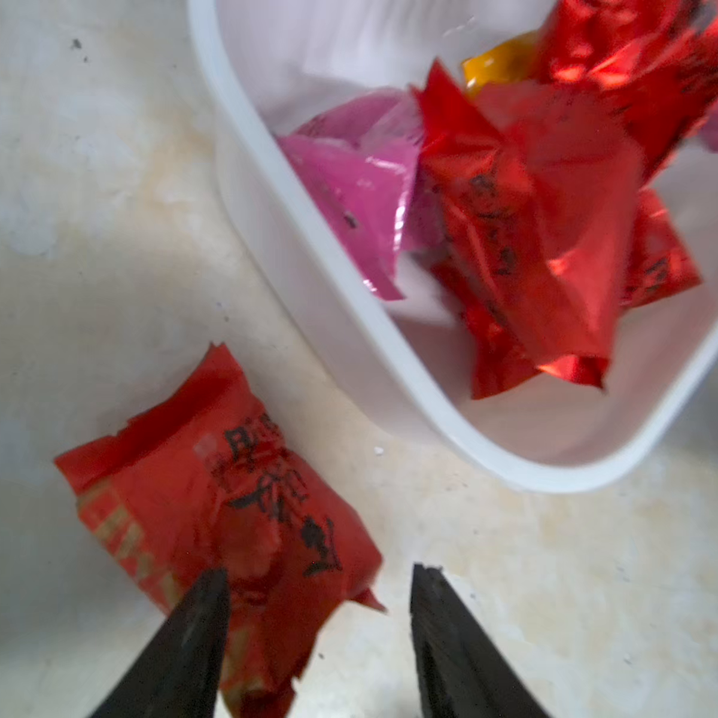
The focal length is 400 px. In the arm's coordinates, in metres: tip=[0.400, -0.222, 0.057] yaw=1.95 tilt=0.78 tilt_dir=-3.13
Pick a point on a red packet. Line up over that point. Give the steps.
Red packet: at (531, 160)
Where the gripper would land: (328, 586)
Error right in the image: about 0.040 m
Error up in the image: about 0.095 m
Image right, in the arm's axes = (cos(yaw), sin(yaw)) = (cos(1.95), sin(1.95)) = (-0.370, 0.929)
Image up, in the arm's axes = (-sin(yaw), cos(yaw)) = (-0.929, -0.370)
Move = error right * image right + error up * image up = 0.040 * (-0.370, 0.929) + 0.095 * (-0.929, -0.370) = (-0.103, 0.002) m
Goal = tip + move = (0.400, -0.222) + (-0.103, 0.002) = (0.297, -0.220) m
Distance to move = sqrt((-0.103)^2 + 0.002^2) = 0.103 m
Lined up to begin with (within 0.02 m)? 0.103 >= 0.02, so no
